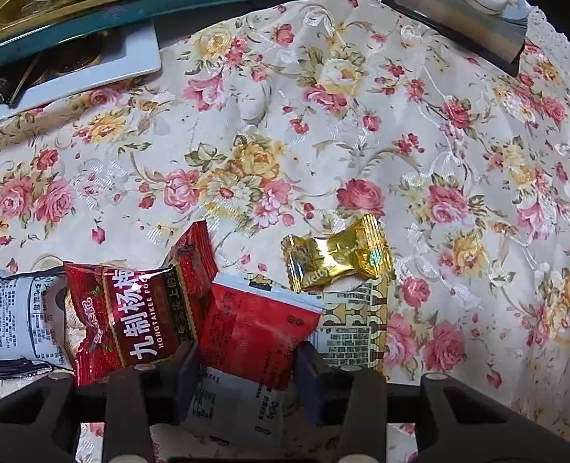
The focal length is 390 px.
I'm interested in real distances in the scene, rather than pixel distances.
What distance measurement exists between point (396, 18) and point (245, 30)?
12.1 centimetres

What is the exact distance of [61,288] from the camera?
0.177 m

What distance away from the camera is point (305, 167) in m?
0.220

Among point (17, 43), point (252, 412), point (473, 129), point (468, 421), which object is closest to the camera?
point (468, 421)

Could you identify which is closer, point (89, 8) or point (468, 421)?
point (468, 421)

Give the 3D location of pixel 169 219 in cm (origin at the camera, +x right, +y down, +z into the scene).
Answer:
(-6.1, -0.7, 20.2)

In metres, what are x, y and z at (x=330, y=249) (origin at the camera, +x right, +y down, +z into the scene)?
(0.023, 0.009, 0.193)

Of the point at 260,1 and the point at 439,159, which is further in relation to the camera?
the point at 260,1

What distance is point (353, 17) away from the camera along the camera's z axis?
25.2cm

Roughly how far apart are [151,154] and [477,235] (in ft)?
0.654

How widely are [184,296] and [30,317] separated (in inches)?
3.16

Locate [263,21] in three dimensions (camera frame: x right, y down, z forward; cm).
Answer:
(-1.1, -14.0, 23.4)

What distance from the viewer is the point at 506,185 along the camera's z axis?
0.233 metres

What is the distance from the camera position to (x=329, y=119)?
0.756ft

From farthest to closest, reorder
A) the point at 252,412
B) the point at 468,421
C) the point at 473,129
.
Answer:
the point at 473,129
the point at 252,412
the point at 468,421

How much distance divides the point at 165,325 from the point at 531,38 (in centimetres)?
40.8

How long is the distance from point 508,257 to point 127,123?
9.74 inches

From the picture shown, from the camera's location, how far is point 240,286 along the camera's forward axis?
158 millimetres

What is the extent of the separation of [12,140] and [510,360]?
1.092ft

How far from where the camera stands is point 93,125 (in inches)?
8.65

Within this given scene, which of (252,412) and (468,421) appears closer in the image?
(468,421)

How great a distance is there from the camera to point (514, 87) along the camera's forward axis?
26.9 centimetres

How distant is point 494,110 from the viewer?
9.92 inches
